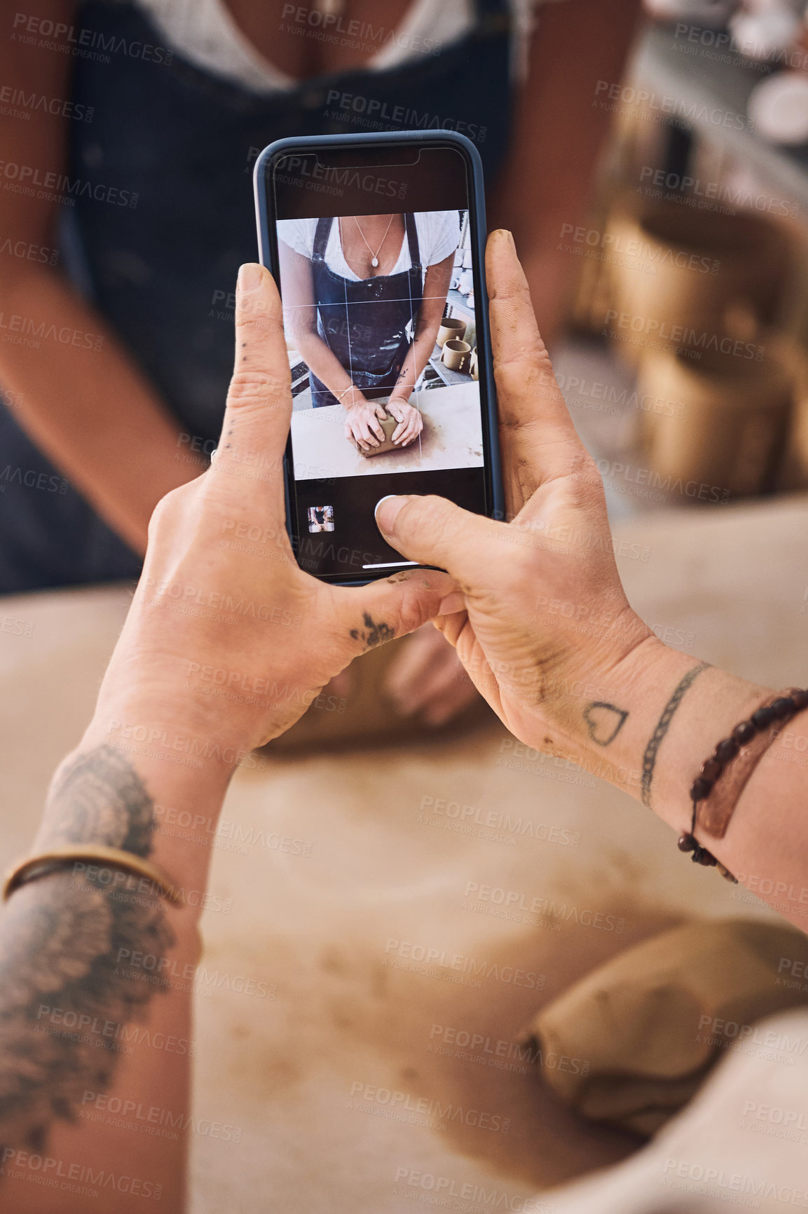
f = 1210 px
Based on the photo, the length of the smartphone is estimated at 0.145 m.
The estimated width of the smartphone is 0.066 m.
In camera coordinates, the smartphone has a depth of 0.395 m.
